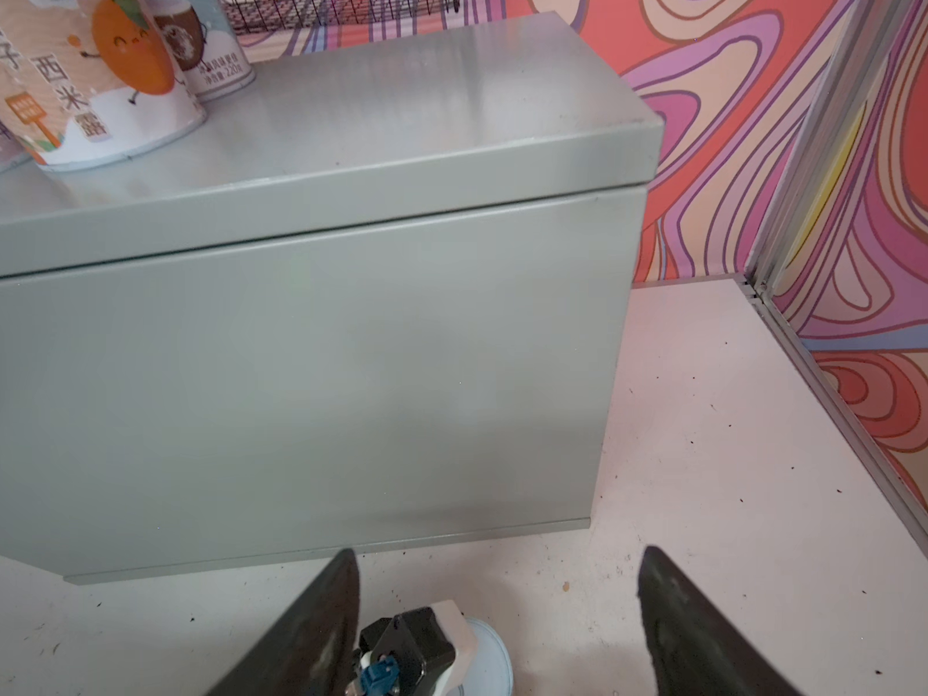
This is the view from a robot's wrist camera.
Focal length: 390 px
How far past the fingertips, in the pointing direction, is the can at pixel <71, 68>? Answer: Approx. 12.1cm.
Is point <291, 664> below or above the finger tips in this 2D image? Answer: In the 2D image, point <291, 664> is below the finger tips.
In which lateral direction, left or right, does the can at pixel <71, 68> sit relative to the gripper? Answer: Left for the can at pixel <71, 68>.
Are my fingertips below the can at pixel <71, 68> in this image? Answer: Yes.
